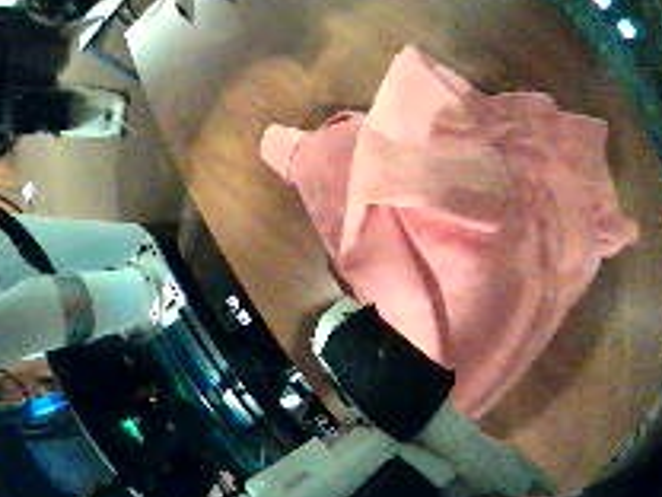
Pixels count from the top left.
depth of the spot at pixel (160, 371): 0.35 meters
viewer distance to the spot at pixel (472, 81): 0.20 meters
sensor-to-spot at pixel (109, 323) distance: 0.24 meters
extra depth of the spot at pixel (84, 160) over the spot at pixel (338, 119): 1.08 meters
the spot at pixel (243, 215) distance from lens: 0.25 meters
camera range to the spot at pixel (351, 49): 0.22 meters
